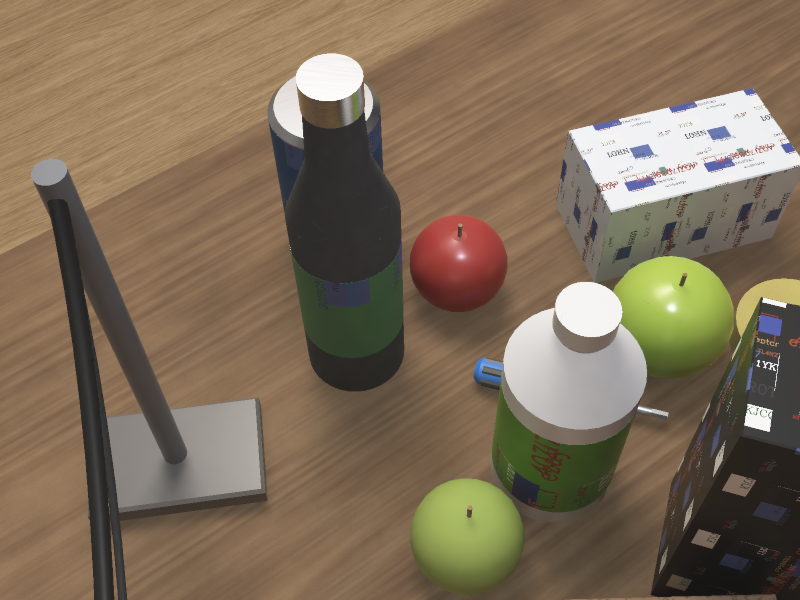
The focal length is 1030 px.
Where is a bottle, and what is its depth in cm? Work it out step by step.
Location: (345, 234)
Edge pixels: (286, 224), (400, 220)
Size in the image = √((400 − 286)² + (224 − 220)²) = 114 px
Physical size ≈ 5.8 cm
Distance from the camera = focal length × physical size ÷ size in the image = 1030 × 5.8 ÷ 114 = 52.4 cm
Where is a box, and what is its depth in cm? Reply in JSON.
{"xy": [675, 182], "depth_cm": 62.1}
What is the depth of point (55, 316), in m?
0.664
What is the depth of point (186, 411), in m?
0.606
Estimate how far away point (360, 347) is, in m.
0.587
